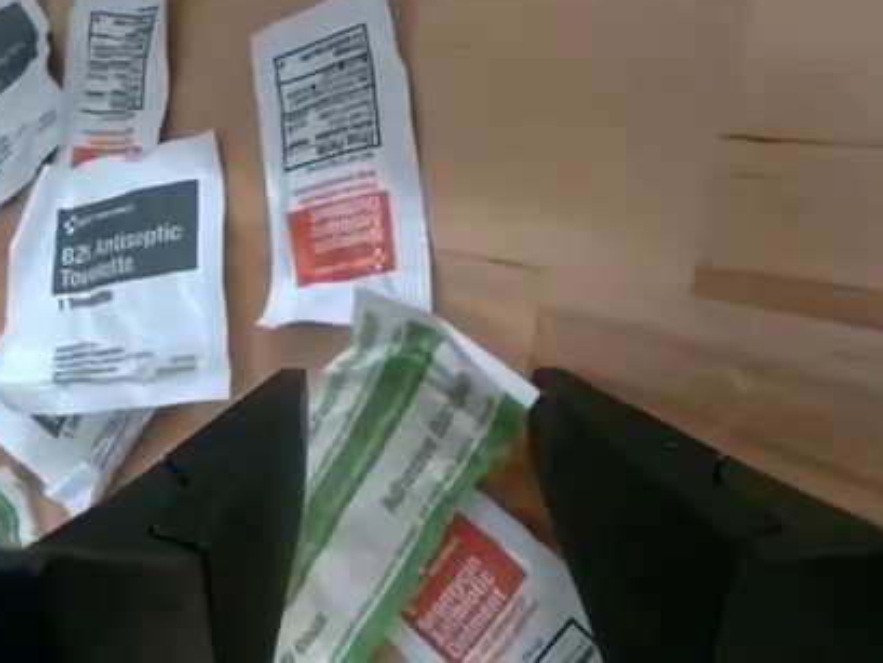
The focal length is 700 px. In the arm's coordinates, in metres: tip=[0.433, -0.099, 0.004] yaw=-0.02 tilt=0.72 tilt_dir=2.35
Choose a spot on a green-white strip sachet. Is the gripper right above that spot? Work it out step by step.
Green-white strip sachet: pixel (394, 456)
Spot straight below the gripper: (449, 390)
Error right in the picture ≈ -0.012 m
Error up in the picture ≈ -0.012 m
Picture right, in the arm's axes = (cos(yaw), sin(yaw)) = (cos(-0.02), sin(-0.02)) = (1.000, -0.020)
Picture up, in the arm's axes = (-sin(yaw), cos(yaw)) = (0.020, 1.000)
Move = error right × picture right + error up × picture up = -0.012 × (1.000, -0.020) + (-0.012) × (0.020, 1.000) = (-0.012, -0.012) m
Goal = tip + move = (0.433, -0.099) + (-0.012, -0.012) = (0.421, -0.111) m
Distance to move = √((-0.012)² + (-0.012)²) = 0.017 m
Lined up (within 0.02 m)? 0.017 < 0.02, so yes
